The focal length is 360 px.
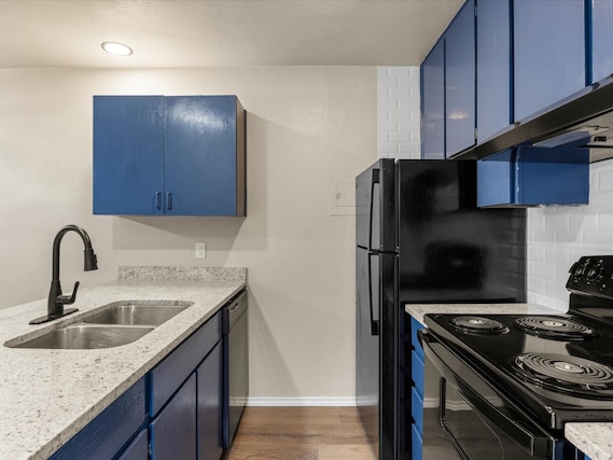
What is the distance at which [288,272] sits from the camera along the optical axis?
107 inches

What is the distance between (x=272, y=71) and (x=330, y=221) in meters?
1.20

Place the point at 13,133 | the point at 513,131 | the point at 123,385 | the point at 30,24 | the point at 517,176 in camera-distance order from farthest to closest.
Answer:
the point at 13,133
the point at 30,24
the point at 517,176
the point at 513,131
the point at 123,385

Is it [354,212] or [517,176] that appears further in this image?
[354,212]

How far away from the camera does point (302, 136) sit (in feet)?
8.91

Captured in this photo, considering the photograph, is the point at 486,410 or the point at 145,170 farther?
the point at 145,170

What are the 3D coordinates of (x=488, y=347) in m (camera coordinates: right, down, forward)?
(0.57, 0.37, 1.14)

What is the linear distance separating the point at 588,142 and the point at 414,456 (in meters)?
1.50

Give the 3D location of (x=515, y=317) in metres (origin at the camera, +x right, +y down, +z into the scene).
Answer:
(0.87, 0.36, 1.51)

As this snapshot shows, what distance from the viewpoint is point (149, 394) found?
1128mm

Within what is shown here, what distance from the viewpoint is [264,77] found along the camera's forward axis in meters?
2.71

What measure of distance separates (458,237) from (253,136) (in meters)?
1.63

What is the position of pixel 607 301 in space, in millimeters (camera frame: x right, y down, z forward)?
(1128, 267, 1360)

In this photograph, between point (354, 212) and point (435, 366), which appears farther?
point (354, 212)

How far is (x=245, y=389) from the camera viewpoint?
258cm

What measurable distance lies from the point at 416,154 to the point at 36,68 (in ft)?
9.58

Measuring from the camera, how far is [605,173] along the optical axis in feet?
4.76

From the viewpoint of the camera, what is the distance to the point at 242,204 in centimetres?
261

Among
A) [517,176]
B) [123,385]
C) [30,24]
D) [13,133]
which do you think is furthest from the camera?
[13,133]

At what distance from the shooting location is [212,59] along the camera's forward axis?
259 cm

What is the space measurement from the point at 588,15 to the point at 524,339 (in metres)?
1.02

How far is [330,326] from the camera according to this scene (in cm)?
272

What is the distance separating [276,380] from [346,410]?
55 centimetres
